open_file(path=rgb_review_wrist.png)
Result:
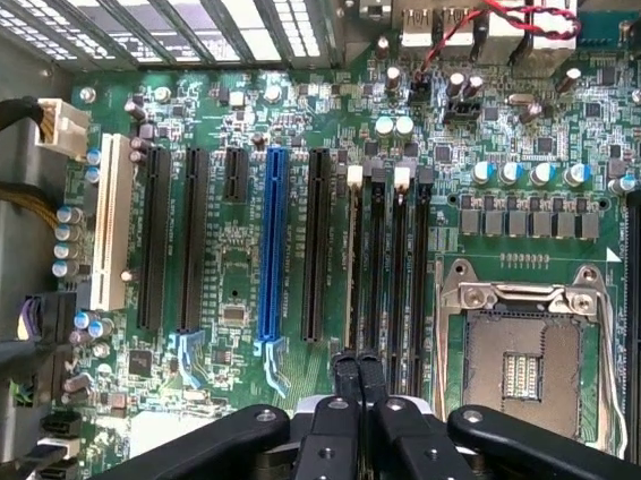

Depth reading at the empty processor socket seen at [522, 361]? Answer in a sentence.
I'd say 19.8cm.

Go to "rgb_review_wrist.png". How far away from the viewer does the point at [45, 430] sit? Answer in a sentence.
Its depth is about 22.3cm.

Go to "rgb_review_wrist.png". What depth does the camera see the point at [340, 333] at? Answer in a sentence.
The depth is 21.1cm.

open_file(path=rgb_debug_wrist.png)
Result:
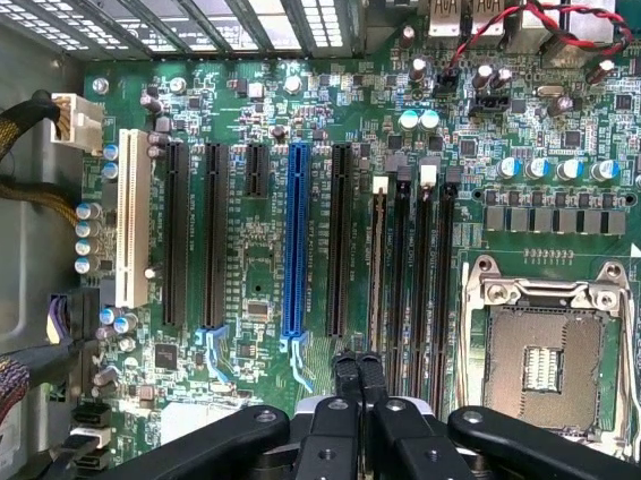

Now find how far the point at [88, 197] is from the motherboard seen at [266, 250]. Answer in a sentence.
That's roughly 9.8cm.

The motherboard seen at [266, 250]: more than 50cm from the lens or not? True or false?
false

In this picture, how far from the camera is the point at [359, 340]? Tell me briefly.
21.4cm from the camera.

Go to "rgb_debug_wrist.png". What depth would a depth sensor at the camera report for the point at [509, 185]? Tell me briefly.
20.4cm or so.

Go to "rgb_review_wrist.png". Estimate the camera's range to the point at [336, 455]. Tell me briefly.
Maybe 8.3cm.

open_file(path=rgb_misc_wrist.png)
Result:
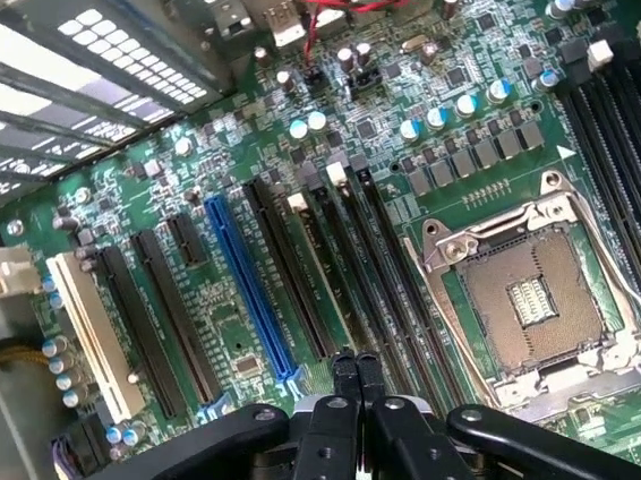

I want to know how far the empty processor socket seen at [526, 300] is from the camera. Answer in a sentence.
The empty processor socket seen at [526, 300] sits about 19.9cm away.

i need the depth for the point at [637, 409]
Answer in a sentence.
It's roughly 19.5cm from the lens.

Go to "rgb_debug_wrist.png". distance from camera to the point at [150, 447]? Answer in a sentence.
Its depth is about 23.0cm.

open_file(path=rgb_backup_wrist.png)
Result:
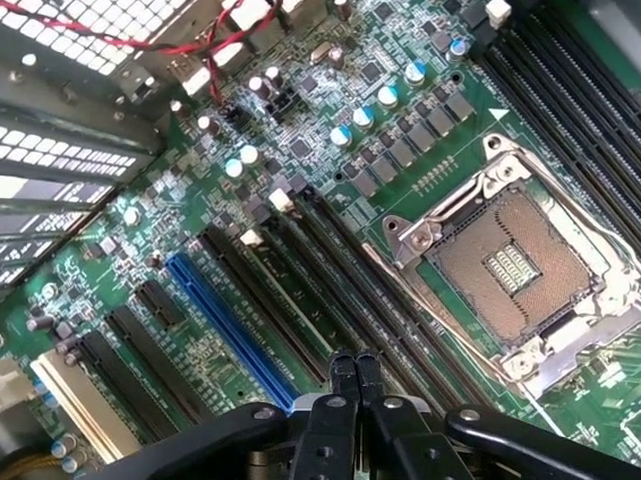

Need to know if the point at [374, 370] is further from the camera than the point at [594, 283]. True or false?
false

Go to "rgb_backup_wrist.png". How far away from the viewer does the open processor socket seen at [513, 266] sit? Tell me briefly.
Roughly 19.4cm.

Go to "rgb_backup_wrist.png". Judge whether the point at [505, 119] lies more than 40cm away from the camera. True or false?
false

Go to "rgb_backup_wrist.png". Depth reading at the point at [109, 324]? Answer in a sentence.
It's 20.8cm away.

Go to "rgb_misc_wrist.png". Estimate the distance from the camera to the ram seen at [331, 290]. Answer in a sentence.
It's 20.2cm away.

